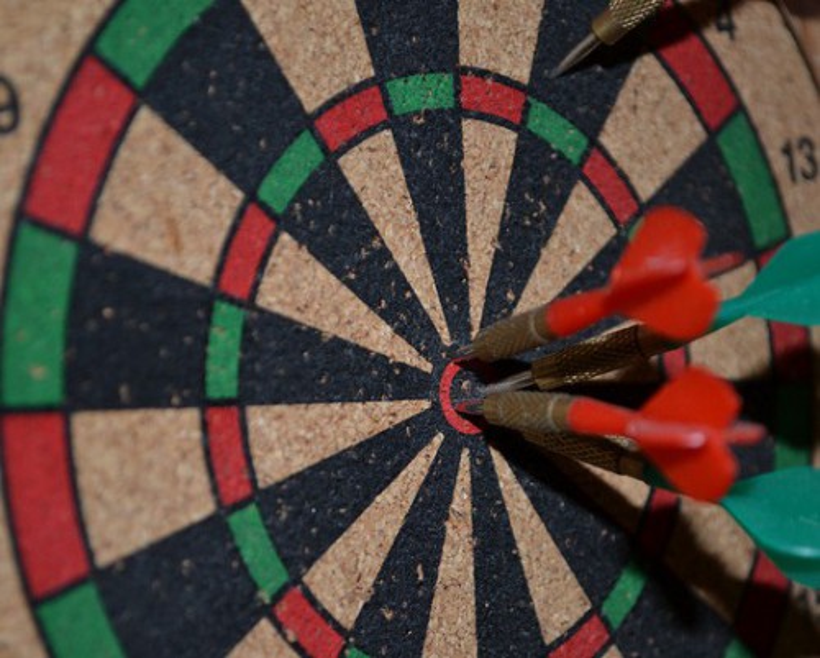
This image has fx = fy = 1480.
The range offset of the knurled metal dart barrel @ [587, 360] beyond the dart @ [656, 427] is 0.05 m.
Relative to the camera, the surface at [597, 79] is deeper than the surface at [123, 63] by 0.08 m.
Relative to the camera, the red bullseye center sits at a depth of 0.37 m.
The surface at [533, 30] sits 0.39 m from the camera.
